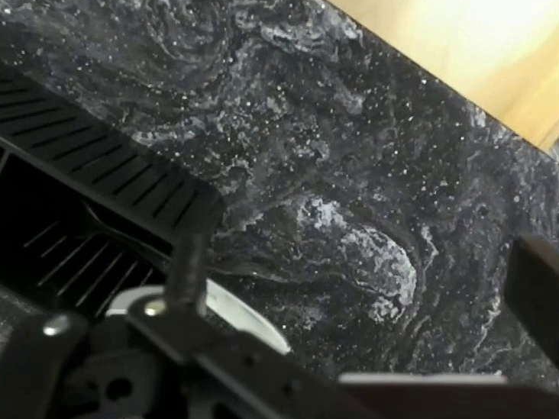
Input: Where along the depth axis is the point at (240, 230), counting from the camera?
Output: 14 inches
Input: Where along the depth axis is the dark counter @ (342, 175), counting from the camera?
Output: 13 inches
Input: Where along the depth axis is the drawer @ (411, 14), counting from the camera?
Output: 18 inches
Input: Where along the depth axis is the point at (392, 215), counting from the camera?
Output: 13 inches
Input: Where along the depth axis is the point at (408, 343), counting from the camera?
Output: 14 inches
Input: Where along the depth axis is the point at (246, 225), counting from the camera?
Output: 14 inches
